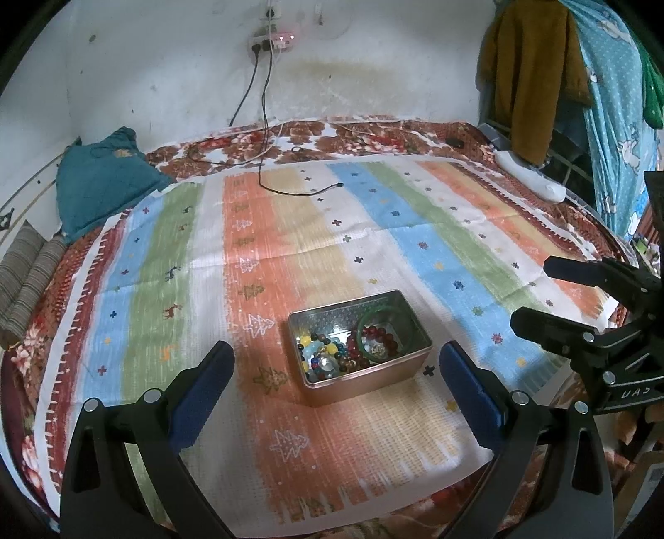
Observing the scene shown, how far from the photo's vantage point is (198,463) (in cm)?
18.3

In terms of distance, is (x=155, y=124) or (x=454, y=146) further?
(x=454, y=146)

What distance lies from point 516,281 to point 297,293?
41.9 cm

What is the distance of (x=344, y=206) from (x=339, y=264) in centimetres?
19.4

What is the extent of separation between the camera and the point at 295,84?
0.84 meters

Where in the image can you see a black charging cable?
(296, 194)

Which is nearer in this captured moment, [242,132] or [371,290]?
[371,290]

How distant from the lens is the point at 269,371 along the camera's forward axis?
282 mm

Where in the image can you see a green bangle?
[384,317]

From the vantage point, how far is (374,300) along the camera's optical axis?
1.012 ft

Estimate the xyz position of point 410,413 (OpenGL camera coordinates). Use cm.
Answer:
(8.4, -15.8, -24.9)

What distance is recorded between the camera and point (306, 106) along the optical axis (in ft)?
3.02

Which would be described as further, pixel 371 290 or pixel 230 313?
pixel 371 290

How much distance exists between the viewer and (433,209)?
1.941ft

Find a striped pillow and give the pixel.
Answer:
(21, 276)

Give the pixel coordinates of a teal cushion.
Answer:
(100, 183)

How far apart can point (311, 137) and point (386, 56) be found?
555mm

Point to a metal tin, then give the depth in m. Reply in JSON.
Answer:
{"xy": [409, 365], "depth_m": 0.256}

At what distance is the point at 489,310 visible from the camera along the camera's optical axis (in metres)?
0.37

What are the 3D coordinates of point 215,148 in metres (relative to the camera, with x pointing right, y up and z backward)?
(-0.458, 0.475, -0.803)

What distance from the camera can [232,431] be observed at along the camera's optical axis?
0.22 metres

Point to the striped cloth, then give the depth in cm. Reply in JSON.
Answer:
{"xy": [291, 232], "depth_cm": 49.0}

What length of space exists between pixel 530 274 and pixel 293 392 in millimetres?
523
